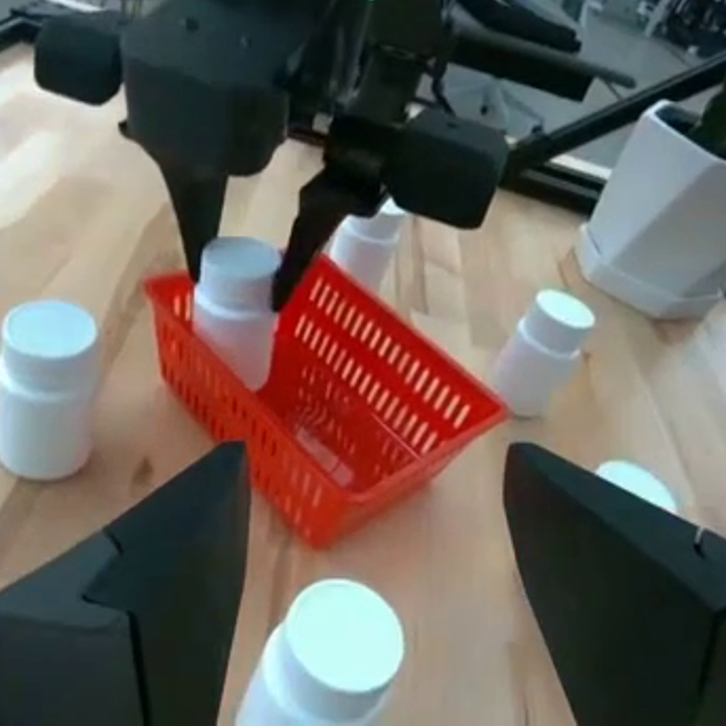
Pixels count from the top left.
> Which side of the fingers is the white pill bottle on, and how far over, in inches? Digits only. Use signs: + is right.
-1.9
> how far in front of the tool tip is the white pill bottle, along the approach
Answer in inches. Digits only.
7.7
